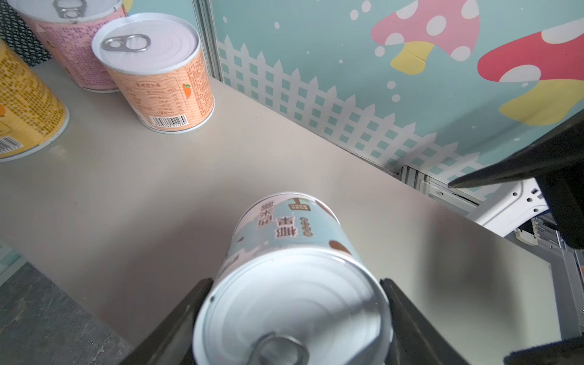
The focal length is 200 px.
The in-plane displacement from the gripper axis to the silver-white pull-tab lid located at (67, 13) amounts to 17.9 centimetres to the left and 12.3 centimetres up.
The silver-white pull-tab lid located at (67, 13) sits 25.9 centimetres from the gripper's fingertips.
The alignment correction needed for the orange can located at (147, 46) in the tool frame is 11.4 centimetres to the left and 10.1 centimetres up.
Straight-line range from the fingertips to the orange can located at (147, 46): 19.7 centimetres.
